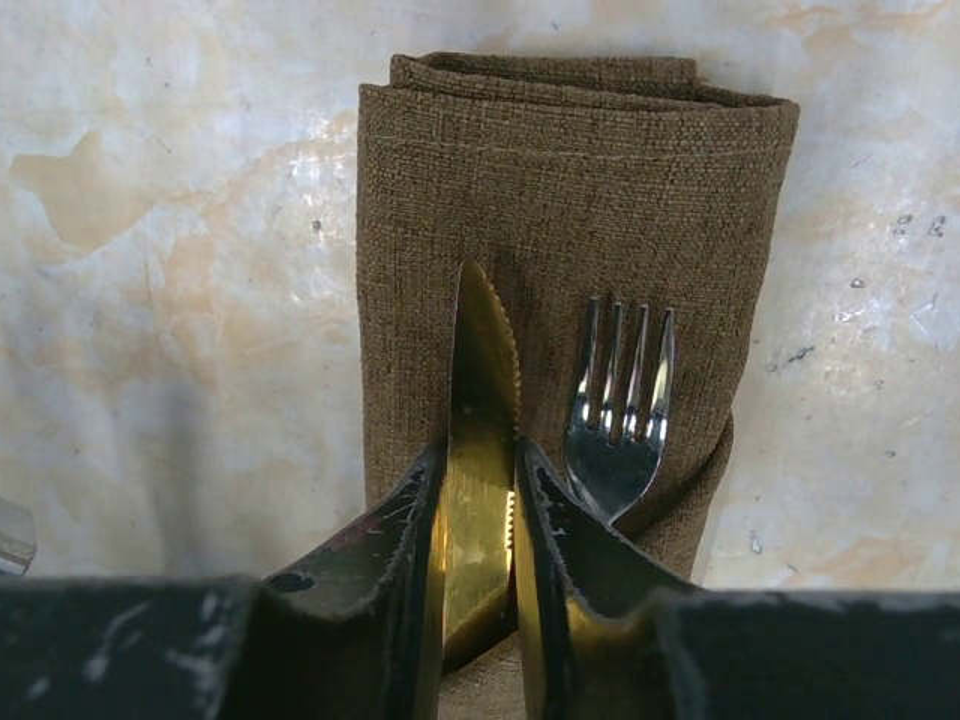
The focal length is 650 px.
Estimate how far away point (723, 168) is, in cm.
12.6
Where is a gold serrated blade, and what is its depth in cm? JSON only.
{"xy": [476, 495], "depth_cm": 13.8}
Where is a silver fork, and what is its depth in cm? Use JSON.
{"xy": [614, 449], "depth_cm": 15.0}
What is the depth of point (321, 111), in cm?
15.5
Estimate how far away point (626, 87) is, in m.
0.133
